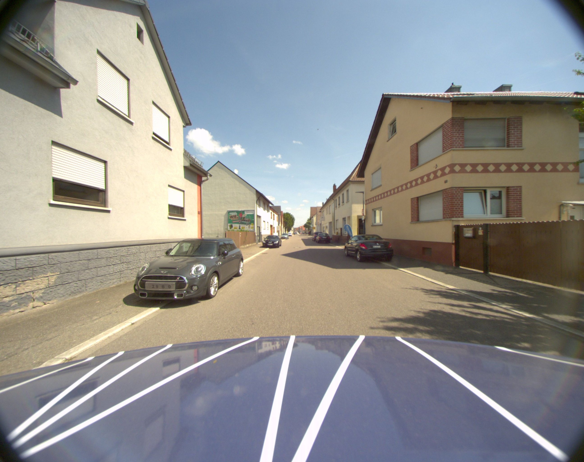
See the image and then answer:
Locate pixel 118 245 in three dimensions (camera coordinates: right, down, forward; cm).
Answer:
(-518, 37, 609)

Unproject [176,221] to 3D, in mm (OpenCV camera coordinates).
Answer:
(-5141, -502, 9047)

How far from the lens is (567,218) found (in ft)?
28.1

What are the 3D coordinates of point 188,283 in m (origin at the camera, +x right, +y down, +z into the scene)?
(-2.29, 1.08, 4.47)

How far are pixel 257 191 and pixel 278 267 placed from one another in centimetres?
1947

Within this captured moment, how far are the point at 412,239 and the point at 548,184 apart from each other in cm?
523

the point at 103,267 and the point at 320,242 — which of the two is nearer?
the point at 103,267

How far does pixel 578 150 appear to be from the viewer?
826 centimetres

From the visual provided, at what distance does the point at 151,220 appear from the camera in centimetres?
744

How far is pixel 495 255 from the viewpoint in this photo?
6565 mm

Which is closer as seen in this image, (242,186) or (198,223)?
(198,223)

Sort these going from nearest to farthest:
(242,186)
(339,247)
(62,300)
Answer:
(62,300) < (339,247) < (242,186)

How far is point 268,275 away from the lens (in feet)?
26.4

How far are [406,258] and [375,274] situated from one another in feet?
15.8

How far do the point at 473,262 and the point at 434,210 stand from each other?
2.94m

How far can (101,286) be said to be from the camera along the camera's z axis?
5.45 metres

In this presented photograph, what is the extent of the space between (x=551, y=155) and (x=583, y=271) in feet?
21.9

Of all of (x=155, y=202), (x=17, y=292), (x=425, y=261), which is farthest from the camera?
(x=425, y=261)

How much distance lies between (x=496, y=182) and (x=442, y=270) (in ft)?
13.4

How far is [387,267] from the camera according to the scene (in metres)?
9.54

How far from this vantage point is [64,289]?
460 cm

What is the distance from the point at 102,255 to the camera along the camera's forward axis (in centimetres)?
553

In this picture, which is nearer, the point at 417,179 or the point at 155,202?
the point at 155,202
